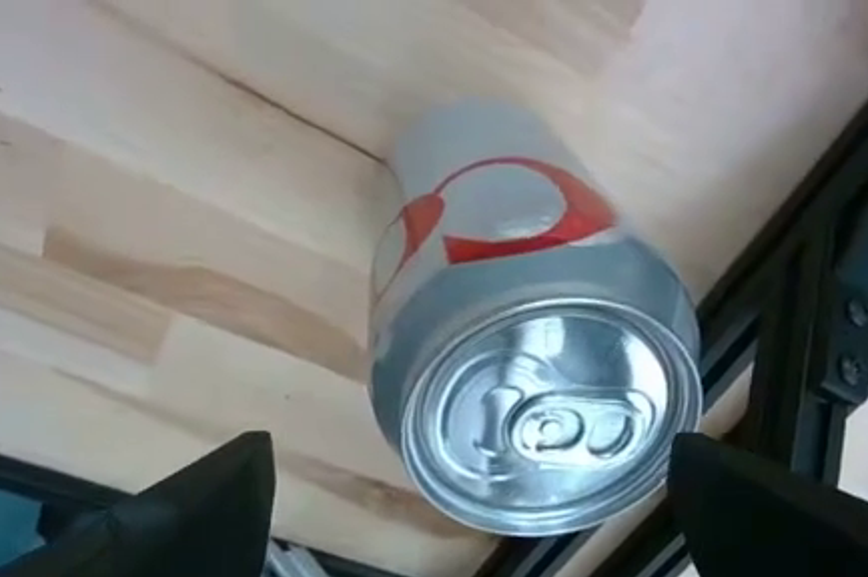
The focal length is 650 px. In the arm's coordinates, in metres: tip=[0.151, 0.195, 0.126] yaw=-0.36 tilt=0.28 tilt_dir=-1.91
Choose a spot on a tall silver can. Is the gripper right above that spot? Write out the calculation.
Tall silver can: at (536, 389)
Spot straight below the gripper: (485, 427)
Offset right in the image ≈ 0.008 m
Offset up in the image ≈ 0.006 m
Image right, in the arm's axes = (cos(yaw), sin(yaw)) = (cos(-0.36), sin(-0.36)) = (0.936, -0.352)
Image up, in the arm's axes = (-sin(yaw), cos(yaw)) = (0.352, 0.936)
Move = offset right * image right + offset up * image up = 0.008 * (0.936, -0.352) + 0.006 * (0.352, 0.936) = (0.010, 0.003) m
Goal = tip + move = (0.151, 0.195) + (0.010, 0.003) = (0.161, 0.198) m
Length of the move = sqrt(0.010^2 + 0.003^2) = 0.010 m
Lined up (within 0.02 m)? 0.010 < 0.02, so yes
